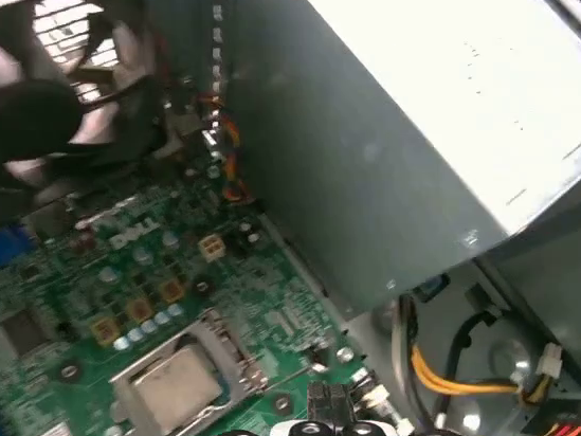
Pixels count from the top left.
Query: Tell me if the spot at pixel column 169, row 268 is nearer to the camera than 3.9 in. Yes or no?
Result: No.
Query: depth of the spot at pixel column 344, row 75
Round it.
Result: The camera is 13 cm from the spot at pixel column 344, row 75.
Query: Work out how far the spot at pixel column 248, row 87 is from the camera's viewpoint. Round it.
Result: The spot at pixel column 248, row 87 sits about 19 cm away.
